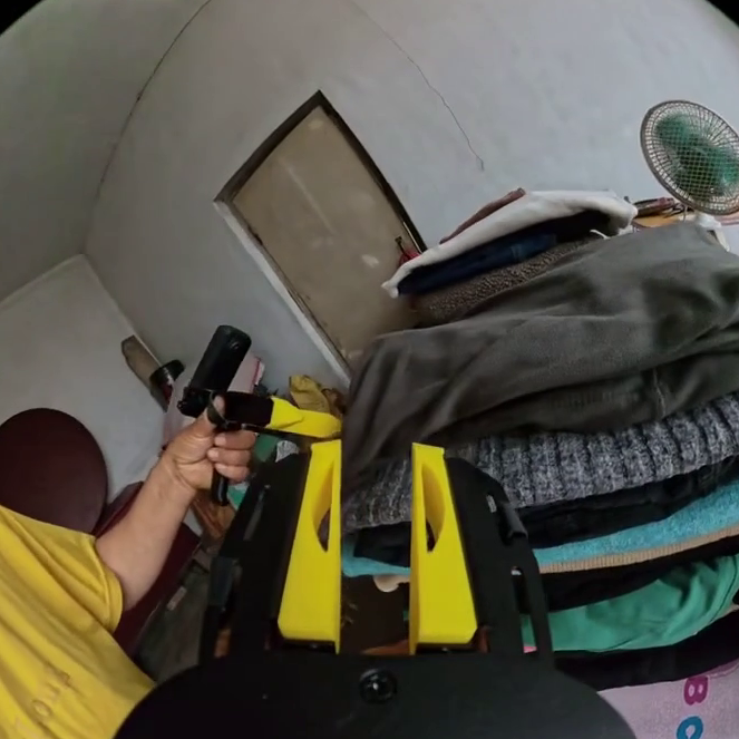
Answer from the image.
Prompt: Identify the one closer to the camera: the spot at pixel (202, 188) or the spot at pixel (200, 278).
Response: The spot at pixel (202, 188).

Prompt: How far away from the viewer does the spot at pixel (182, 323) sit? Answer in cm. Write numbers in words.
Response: Two hundred seventy-seven centimetres.

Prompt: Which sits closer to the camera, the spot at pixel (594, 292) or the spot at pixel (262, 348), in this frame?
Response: The spot at pixel (594, 292).

